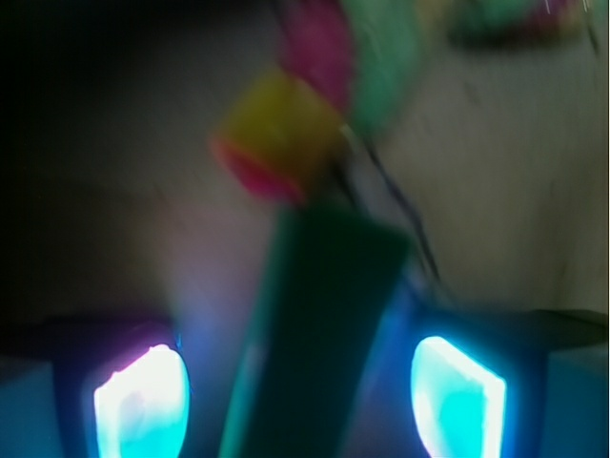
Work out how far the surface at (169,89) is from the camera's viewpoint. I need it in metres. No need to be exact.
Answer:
Estimated at 0.09 m.
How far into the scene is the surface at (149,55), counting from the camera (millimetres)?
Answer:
Approximately 88 mm.
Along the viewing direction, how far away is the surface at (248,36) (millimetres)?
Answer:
Roughly 88 mm.
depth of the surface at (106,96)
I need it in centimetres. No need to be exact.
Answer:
That's 9 cm.
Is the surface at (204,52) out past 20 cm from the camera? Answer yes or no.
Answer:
No
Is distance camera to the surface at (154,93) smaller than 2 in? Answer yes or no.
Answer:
No
